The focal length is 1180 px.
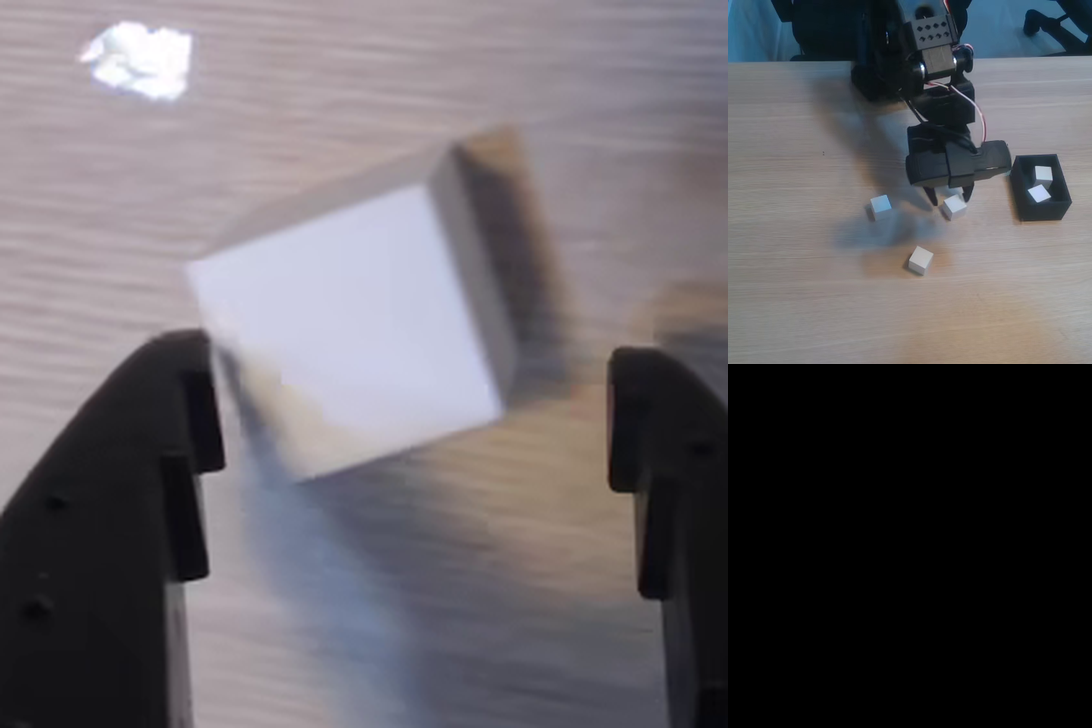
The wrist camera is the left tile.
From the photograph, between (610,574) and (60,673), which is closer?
(60,673)

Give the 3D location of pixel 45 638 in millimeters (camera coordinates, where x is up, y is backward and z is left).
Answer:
(-21, -86, 25)

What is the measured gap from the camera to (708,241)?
0.136m

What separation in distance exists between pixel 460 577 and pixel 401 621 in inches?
0.41

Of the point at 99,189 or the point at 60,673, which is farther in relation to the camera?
the point at 99,189

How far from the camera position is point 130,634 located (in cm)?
8.7

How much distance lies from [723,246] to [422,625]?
64mm

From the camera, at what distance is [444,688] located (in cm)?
15.5

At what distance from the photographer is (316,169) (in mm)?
143

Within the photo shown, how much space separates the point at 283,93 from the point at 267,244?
2.7cm

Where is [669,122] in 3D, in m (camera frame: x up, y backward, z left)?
(0.028, -0.134, -0.036)

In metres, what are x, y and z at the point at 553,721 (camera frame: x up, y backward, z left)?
(-0.049, -0.152, -0.025)

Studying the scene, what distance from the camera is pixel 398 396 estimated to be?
0.412 feet

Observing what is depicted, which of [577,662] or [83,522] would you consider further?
[577,662]

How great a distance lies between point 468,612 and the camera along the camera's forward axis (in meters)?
0.154

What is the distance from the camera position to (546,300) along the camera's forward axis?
0.143 meters

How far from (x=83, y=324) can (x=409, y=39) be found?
5.6 centimetres

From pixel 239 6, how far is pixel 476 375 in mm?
56

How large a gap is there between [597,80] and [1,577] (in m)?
0.088

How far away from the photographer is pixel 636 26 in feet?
0.436

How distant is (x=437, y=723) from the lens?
0.510 ft
